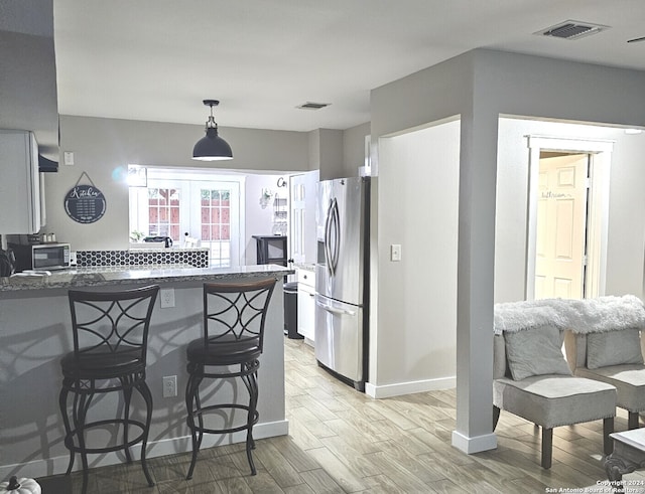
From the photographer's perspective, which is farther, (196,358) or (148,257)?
(148,257)

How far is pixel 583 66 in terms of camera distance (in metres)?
3.59

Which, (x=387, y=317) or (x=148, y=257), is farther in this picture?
(x=148, y=257)

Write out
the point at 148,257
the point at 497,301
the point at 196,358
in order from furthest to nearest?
the point at 148,257, the point at 497,301, the point at 196,358

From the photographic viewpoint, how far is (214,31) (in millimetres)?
2957

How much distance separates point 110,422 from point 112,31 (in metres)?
2.12

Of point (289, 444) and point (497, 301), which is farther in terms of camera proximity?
point (497, 301)

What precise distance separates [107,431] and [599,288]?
4.04 metres

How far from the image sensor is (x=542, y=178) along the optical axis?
526cm

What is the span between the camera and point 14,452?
3.01 meters

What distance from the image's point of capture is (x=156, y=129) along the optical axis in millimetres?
5672

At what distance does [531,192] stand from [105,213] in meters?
4.00

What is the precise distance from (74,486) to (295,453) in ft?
4.07

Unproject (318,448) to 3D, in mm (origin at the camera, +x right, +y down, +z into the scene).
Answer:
(-22, 1261, 3484)

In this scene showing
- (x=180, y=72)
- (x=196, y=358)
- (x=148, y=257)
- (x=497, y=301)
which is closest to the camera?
(x=196, y=358)

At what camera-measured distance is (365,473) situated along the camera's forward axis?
10.3 ft

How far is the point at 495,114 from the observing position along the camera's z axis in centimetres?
333

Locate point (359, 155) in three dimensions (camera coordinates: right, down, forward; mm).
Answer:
(396, -986, 5988)

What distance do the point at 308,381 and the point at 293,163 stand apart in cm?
258

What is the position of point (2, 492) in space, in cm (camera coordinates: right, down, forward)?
(-70, 54, 123)

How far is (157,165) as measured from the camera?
5688mm

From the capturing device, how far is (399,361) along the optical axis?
14.9 feet

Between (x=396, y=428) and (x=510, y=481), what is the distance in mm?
959
